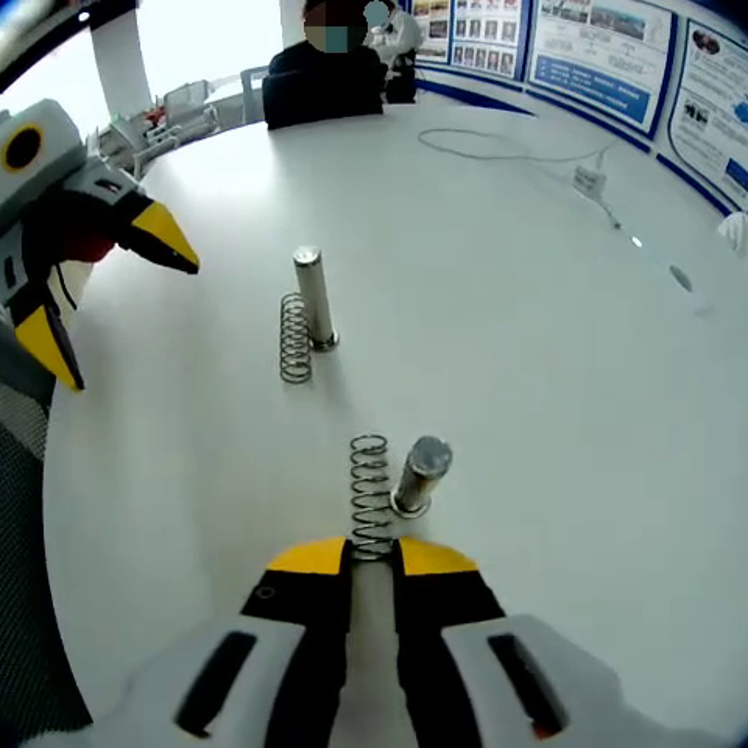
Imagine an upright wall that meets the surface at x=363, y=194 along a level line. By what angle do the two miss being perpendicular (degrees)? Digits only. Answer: 0
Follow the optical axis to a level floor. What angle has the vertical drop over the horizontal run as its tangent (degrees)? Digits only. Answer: 57
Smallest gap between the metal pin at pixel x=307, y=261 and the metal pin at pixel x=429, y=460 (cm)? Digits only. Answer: 8.3
